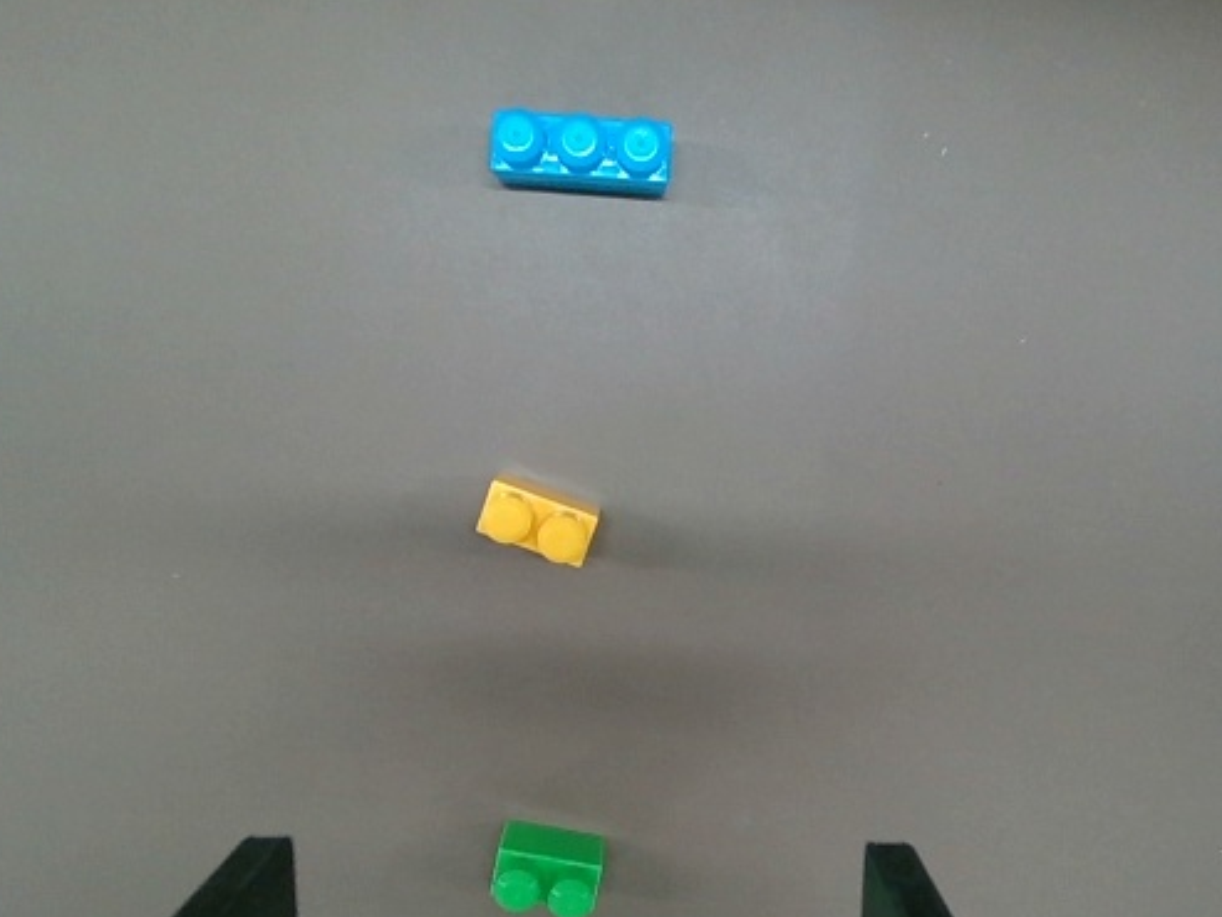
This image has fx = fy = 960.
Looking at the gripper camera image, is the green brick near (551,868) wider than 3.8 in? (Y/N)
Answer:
N
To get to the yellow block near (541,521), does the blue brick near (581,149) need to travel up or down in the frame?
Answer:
down
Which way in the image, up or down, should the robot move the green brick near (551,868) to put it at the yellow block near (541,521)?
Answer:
up
